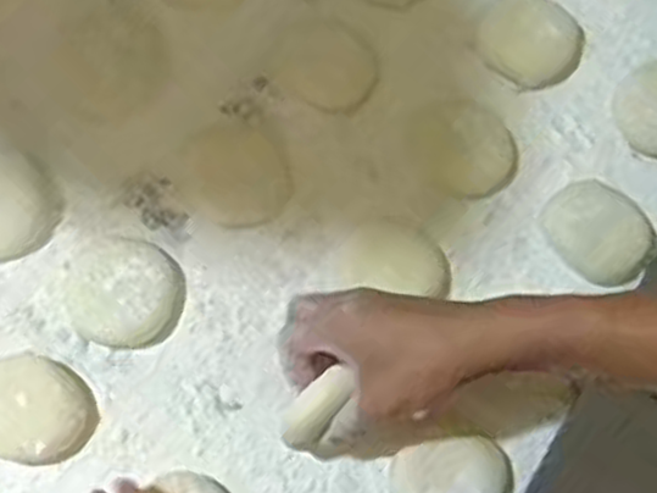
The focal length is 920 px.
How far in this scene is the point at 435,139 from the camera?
612 millimetres

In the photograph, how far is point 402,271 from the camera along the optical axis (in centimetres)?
58.2

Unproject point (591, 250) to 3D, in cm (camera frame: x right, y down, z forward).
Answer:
(16.5, 0.3, 58.2)

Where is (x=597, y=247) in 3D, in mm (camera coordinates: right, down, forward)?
(169, 0, 583)

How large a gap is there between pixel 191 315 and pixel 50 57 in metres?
0.199

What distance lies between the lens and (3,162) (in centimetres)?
58.4

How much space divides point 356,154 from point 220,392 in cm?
17.8

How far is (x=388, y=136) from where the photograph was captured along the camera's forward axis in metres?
0.612

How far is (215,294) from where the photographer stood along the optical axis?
0.576 m

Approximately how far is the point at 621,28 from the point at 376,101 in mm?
183

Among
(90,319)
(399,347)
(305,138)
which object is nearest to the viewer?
(399,347)

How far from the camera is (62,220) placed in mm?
575

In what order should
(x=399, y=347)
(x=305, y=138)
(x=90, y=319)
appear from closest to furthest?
(x=399, y=347), (x=90, y=319), (x=305, y=138)

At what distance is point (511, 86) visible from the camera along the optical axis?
62.2 centimetres

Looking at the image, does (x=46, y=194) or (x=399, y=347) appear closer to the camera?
(x=399, y=347)

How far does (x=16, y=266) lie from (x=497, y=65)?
13.40 inches

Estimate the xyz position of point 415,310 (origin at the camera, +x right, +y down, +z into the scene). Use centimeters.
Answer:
(4.6, 3.4, 48.7)

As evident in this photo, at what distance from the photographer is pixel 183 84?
24.12 inches

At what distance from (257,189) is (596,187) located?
0.219m

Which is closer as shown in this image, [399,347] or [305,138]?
[399,347]

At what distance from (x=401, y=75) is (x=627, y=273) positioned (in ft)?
0.643

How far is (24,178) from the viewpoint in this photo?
22.93 inches
